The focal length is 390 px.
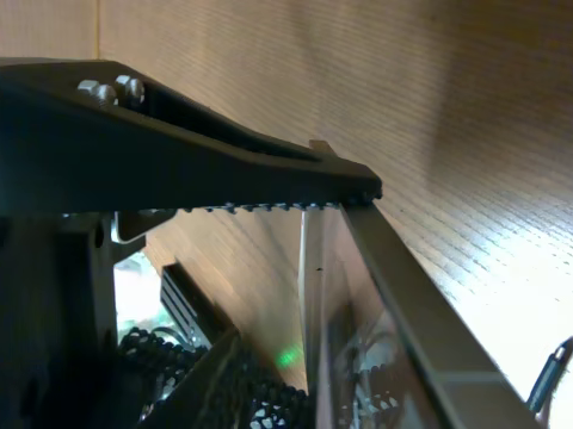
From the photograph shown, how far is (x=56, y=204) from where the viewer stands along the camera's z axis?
0.198ft

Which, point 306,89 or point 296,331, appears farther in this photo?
point 296,331

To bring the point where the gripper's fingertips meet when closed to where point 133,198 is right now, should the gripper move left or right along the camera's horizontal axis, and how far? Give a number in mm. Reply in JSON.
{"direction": "left", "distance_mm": 30}

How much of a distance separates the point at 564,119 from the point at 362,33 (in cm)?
13.3

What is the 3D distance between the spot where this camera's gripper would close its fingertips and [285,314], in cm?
26.8

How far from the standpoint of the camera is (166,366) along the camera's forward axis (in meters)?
0.134

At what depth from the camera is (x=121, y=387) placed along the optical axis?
0.416ft

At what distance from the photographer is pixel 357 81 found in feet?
0.838

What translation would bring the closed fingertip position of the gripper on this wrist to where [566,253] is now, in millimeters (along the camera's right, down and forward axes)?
(127, -16, 79)

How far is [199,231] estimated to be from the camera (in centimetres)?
47.1

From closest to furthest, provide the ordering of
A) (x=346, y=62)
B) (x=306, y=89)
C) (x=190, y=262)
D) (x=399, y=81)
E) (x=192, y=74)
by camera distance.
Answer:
(x=399, y=81) → (x=346, y=62) → (x=306, y=89) → (x=192, y=74) → (x=190, y=262)

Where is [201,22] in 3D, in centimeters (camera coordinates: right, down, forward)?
(-8.7, -19.9, 40.2)

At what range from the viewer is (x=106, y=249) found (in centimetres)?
12.2

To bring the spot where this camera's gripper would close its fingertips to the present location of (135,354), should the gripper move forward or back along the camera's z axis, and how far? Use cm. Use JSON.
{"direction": "forward", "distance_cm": 4.2}

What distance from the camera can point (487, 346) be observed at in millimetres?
210

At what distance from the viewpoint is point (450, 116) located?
0.209 meters

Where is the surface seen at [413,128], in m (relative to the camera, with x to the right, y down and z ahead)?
(0.076, -0.052, 0.227)

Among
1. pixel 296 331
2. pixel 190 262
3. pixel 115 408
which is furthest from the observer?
pixel 190 262

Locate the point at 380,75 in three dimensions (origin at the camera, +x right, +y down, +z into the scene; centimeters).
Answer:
(5.9, -8.8, 24.1)

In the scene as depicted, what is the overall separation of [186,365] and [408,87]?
19.0cm

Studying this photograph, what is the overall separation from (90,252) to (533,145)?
19.0cm

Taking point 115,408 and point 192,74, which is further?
point 192,74

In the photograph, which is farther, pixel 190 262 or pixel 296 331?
pixel 190 262

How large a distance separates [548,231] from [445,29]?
0.389 ft

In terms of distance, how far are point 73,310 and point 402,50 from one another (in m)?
0.213

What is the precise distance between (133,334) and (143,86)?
95 mm

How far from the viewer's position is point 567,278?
0.573 ft
